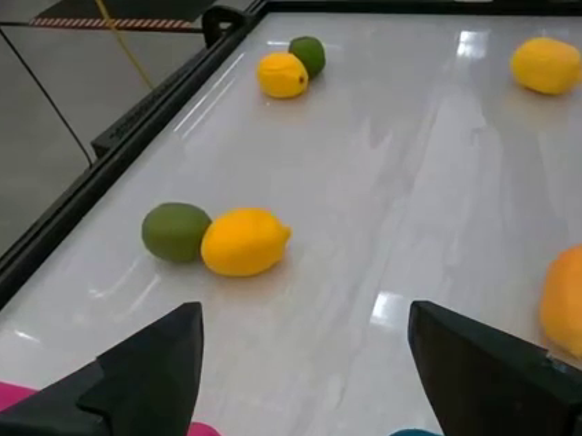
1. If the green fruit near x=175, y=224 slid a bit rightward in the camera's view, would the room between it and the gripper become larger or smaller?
Smaller
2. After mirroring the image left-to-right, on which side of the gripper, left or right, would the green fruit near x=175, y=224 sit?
Right
